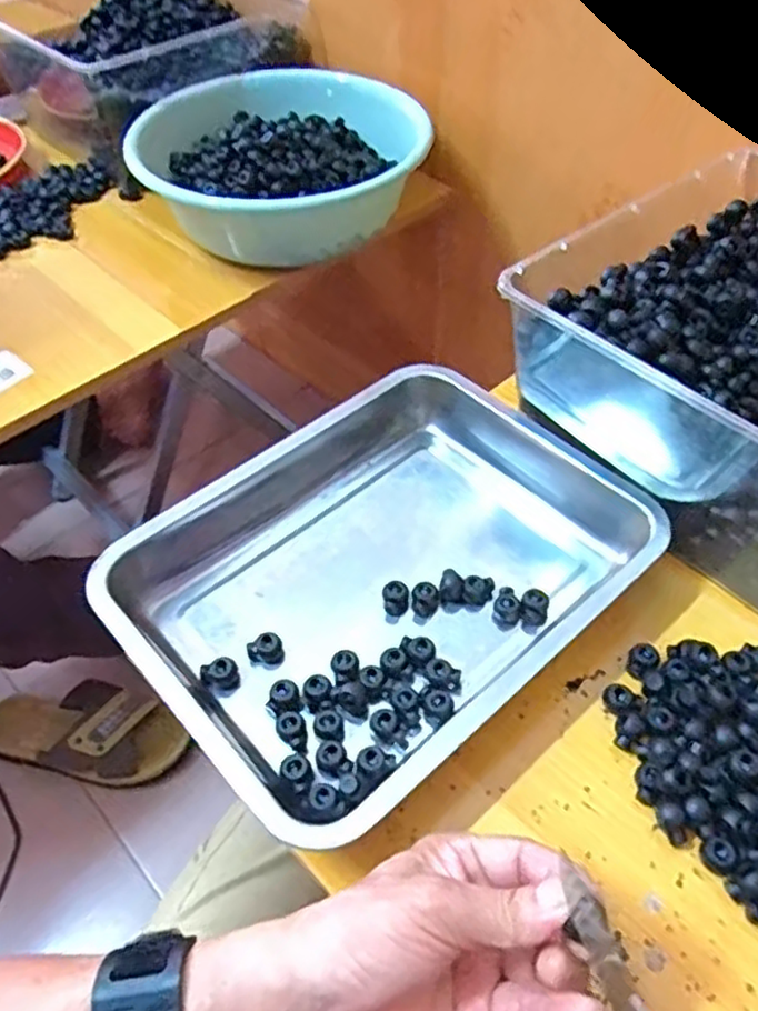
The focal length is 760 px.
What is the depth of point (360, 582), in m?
0.47
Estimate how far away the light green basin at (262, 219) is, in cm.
80.1
